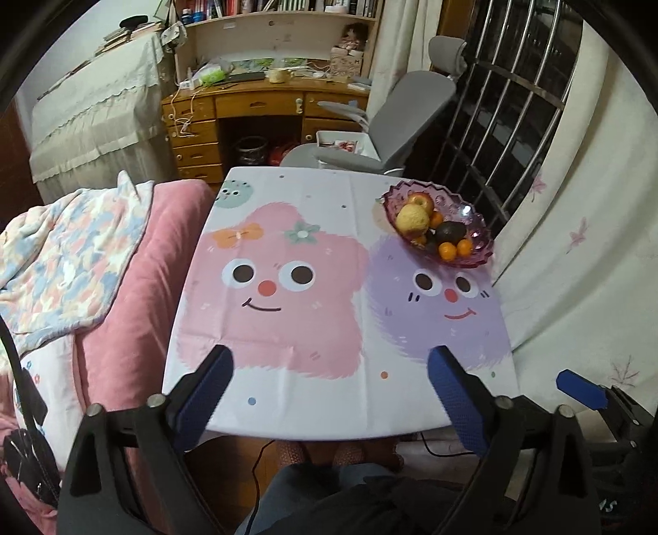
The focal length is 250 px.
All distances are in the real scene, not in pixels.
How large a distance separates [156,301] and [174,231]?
23.8 centimetres

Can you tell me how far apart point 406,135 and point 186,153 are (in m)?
1.286

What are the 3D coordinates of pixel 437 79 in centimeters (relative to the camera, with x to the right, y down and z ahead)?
(39.0, -70.5, 62.0)

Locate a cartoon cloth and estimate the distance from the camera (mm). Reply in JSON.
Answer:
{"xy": [287, 309], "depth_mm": 429}

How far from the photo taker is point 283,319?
41.7 centimetres

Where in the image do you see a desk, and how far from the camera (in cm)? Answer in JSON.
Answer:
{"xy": [263, 103], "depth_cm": 106.2}

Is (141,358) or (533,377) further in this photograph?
(141,358)

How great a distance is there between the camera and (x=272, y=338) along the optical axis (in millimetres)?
398

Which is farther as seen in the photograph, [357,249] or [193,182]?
[193,182]

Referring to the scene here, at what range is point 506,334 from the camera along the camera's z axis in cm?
43.6

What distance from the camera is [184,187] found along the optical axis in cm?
77.4

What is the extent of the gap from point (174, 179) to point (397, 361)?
69.03 inches

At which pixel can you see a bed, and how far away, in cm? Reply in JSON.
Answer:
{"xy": [136, 268], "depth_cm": 57.6}

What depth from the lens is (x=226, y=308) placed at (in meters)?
0.417

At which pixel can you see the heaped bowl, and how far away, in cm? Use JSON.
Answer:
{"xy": [438, 230], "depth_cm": 50.2}

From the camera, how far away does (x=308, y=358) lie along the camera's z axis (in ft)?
1.265

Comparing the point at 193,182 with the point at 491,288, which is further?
the point at 193,182

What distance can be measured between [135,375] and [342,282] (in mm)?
540

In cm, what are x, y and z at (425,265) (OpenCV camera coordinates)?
(20.9, -2.9, 51.4)

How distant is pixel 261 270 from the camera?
18.40 inches

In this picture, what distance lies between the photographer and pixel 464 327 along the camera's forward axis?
1.438 ft
